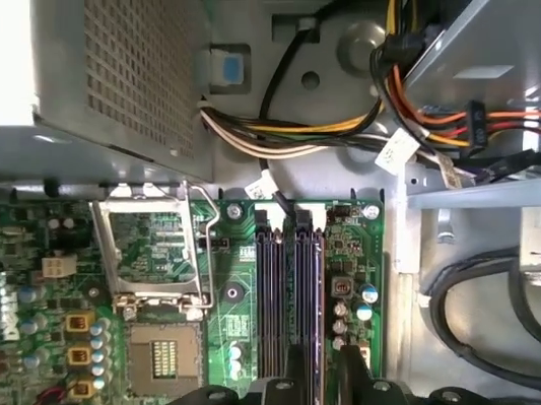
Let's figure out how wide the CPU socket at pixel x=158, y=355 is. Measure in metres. I'd estimate 0.038 metres.
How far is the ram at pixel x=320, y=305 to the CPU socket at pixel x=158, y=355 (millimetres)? About 92 millimetres apart.
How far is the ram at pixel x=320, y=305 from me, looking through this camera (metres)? Depth: 0.200 metres.
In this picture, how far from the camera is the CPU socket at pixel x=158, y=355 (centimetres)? Maybe 21.6 centimetres.
